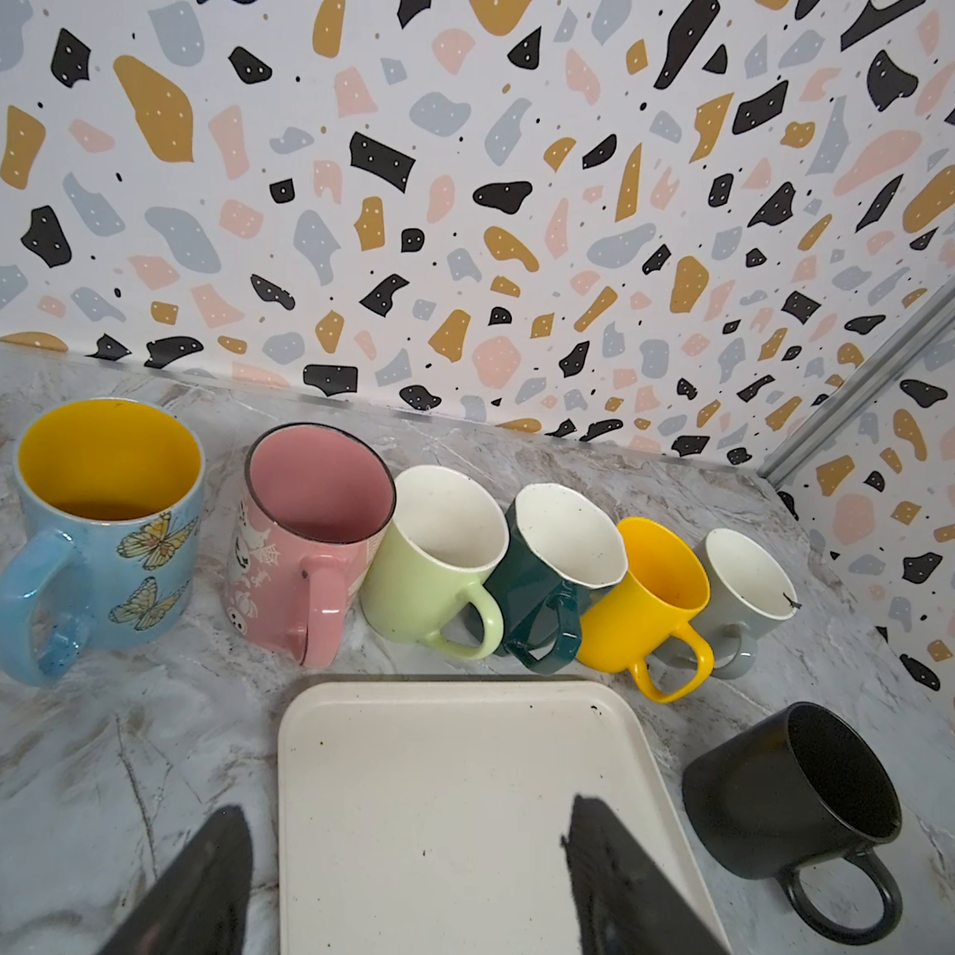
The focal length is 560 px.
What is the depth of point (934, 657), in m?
0.653
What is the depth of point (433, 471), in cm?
37.9
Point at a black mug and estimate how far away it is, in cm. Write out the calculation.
Position in the image: (789, 790)
Endpoints: (739, 877), (895, 788)
Span in pixels = √((895 − 739)² + (877 − 788)²) = 180 px
Real span ≈ 11.2 cm
Distance = focal length × real span ÷ span in pixels = 560 × 11.2 ÷ 180 = 34.8 cm
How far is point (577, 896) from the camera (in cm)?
8.8
